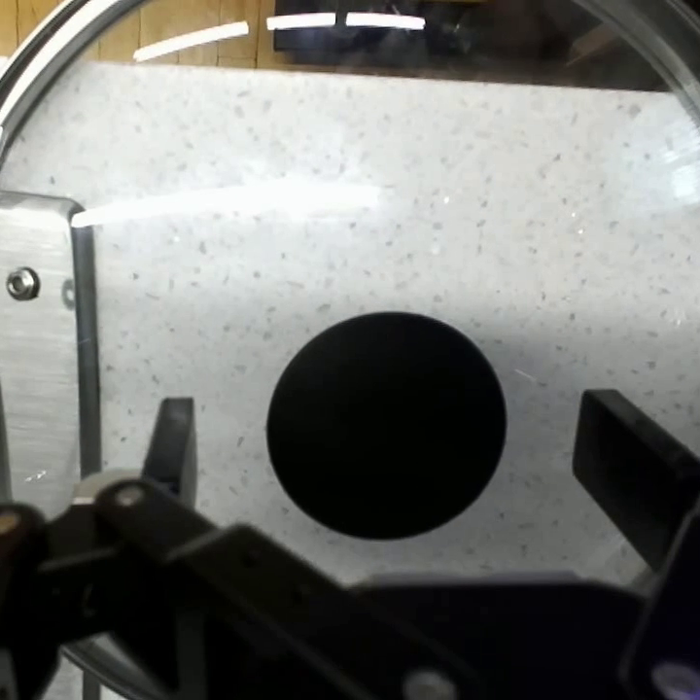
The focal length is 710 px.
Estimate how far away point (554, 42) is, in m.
0.213
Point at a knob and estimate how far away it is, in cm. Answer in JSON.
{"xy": [386, 425], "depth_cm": 16.8}
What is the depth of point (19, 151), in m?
0.227
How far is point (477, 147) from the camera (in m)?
0.222
